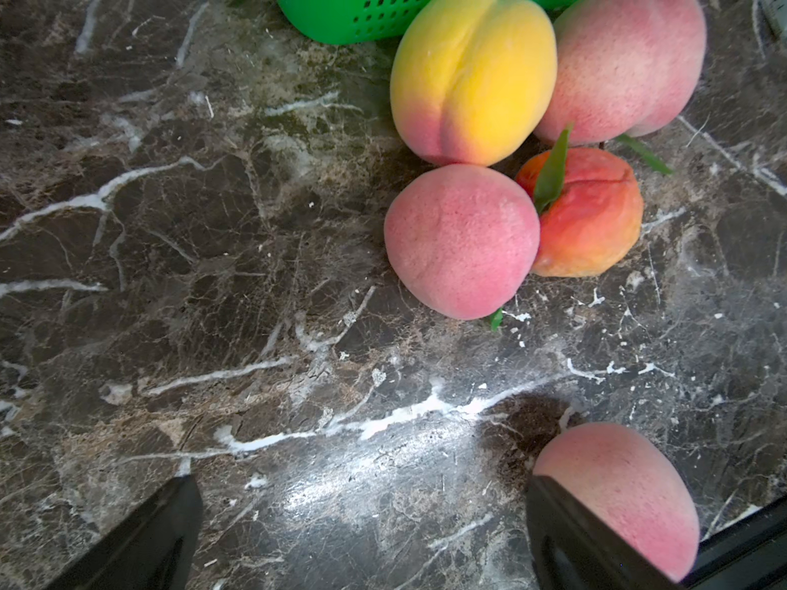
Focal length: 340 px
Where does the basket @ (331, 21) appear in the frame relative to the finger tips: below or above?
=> The basket @ (331, 21) appears above the finger tips in the frame.
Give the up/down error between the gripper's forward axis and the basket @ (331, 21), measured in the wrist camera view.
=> Approximately 5.2in up.
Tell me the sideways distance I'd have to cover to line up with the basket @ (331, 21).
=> It's 0.6in to the left.
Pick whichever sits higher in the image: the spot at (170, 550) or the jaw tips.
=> In the image, the jaw tips appear higher than the spot at (170, 550).
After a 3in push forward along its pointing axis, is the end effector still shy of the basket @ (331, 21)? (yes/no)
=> Yes.
